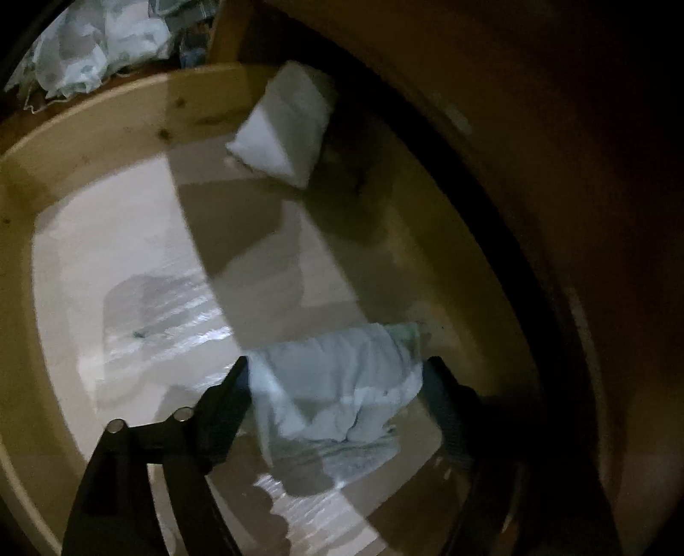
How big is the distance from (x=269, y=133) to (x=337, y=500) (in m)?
0.255

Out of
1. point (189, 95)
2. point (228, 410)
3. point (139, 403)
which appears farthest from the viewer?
point (189, 95)

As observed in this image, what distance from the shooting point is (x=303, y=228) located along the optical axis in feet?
0.596

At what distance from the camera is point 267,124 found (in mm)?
163

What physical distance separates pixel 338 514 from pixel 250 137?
27.3cm

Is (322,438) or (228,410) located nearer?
(228,410)

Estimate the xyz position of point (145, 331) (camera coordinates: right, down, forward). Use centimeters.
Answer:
(-11.0, 2.3, 11.7)

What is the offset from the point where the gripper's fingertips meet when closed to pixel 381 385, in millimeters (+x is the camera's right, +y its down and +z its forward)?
(21, 16, 8)

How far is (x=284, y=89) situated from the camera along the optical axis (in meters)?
0.153

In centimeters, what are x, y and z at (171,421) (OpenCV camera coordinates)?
(-5.5, 4.3, 6.5)

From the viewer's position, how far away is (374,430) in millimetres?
134

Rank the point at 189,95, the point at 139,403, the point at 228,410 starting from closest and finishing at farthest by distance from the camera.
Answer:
the point at 228,410, the point at 139,403, the point at 189,95

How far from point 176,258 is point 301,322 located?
0.290 feet

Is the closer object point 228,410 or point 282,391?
point 228,410

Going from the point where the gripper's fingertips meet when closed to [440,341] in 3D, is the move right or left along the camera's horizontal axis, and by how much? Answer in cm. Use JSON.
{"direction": "right", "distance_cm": 7.8}

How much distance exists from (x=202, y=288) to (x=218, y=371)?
0.049m

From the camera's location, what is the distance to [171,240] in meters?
0.140

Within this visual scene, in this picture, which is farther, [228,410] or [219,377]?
[219,377]

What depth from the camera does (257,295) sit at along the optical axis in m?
0.153

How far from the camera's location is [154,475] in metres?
0.087

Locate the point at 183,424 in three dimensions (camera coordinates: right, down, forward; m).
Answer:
(-0.049, 0.042, 0.064)

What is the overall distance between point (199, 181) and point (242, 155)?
0.041m

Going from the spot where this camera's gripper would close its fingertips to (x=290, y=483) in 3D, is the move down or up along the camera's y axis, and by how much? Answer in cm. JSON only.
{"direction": "down", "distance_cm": 7.5}

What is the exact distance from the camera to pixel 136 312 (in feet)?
0.388

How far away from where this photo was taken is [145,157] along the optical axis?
144 mm

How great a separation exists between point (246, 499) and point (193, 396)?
0.221 feet

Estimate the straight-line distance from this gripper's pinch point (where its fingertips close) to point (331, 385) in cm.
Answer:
1.4
